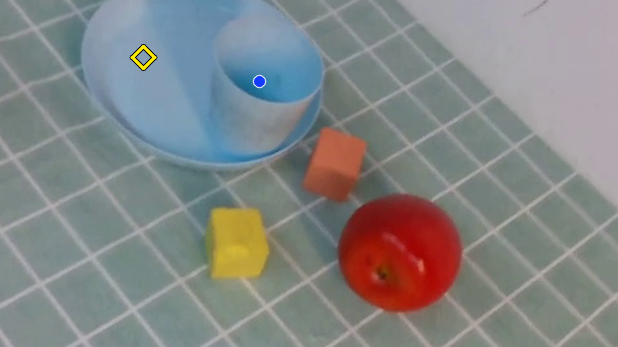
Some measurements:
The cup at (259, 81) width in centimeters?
7.8 cm.
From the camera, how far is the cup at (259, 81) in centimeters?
58.9 cm.
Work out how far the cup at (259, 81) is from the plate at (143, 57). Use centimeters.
9.8 cm.
